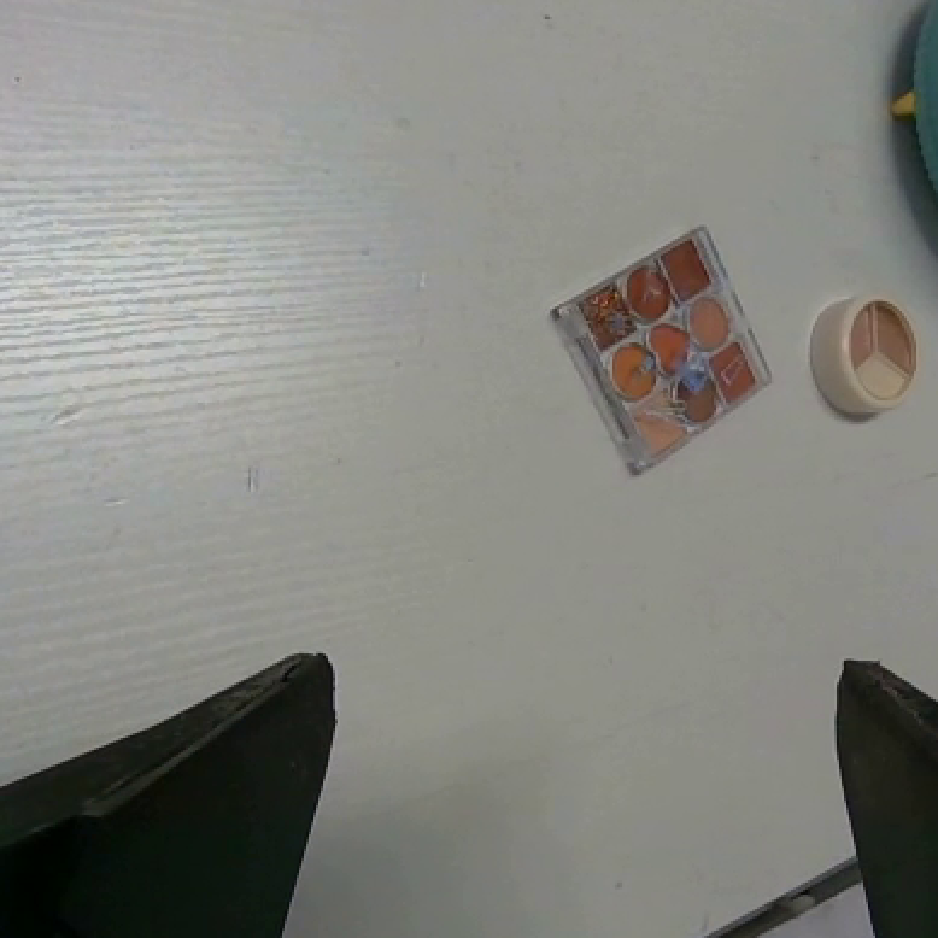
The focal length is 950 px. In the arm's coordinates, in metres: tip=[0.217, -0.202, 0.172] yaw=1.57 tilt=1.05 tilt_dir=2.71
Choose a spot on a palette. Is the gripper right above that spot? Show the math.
Palette: at (661, 341)
Where the gripper would land: (284, 641)
Offset right in the picture ~ 0.131 m
Offset up in the picture ~ 0.107 m
Picture right, in the arm's axes = (cos(yaw), sin(yaw)) = (cos(1.57), sin(1.57)) = (0.001, 1.000)
Picture up, in the arm's axes = (-sin(yaw), cos(yaw)) = (-1.000, 0.001)
Move = offset right * picture right + offset up * picture up = 0.131 * (0.001, 1.000) + 0.107 * (-1.000, 0.001) = (-0.107, 0.131) m
New position = tip + move = (0.217, -0.202) + (-0.107, 0.131) = (0.110, -0.071) m
Length of the move = sqrt((-0.107)**2 + 0.131**2) = 0.169 m
Lined up (within 0.02 m)? 0.169 >= 0.02, so no
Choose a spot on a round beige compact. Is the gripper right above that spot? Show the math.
Round beige compact: at (864, 341)
Where the gripper would land: (284, 641)
Offset right in the picture ~ 0.228 m
Offset up in the picture ~ 0.119 m
Picture right, in the arm's axes = (cos(yaw), sin(yaw)) = (cos(1.57), sin(1.57)) = (0.001, 1.000)
Picture up, in the arm's axes = (-sin(yaw), cos(yaw)) = (-1.000, 0.001)
Move = offset right * picture right + offset up * picture up = 0.228 * (0.001, 1.000) + 0.119 * (-1.000, 0.001) = (-0.119, 0.228) m
New position = tip + move = (0.217, -0.202) + (-0.119, 0.228) = (0.098, 0.026) m
Length of the move = sqrt((-0.119)**2 + 0.228**2) = 0.257 m
Lined up (within 0.02 m)? 0.257 >= 0.02, so no
